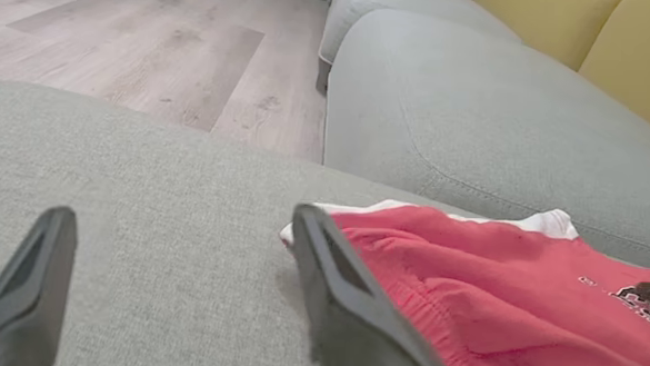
point (137,15) depth value: 77 inches
estimated depth of point (295,31): 99 inches
the shorts at (523,324) camera range: 9 inches
camera-to-point (538,115) distance: 34 inches
